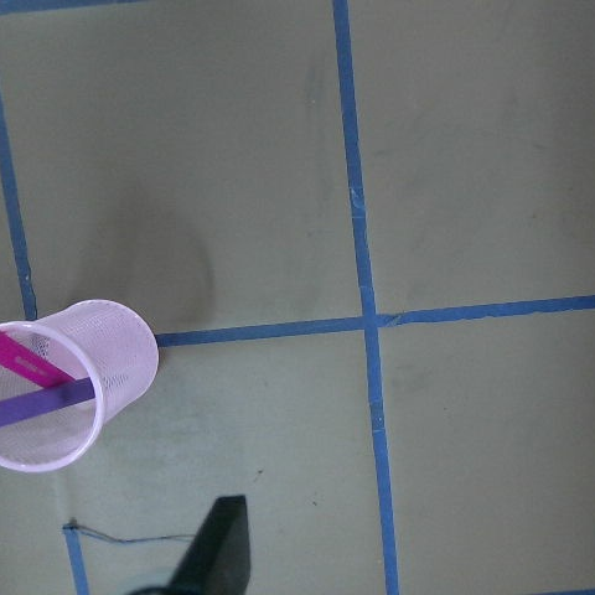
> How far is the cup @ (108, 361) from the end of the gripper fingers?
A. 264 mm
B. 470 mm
A.
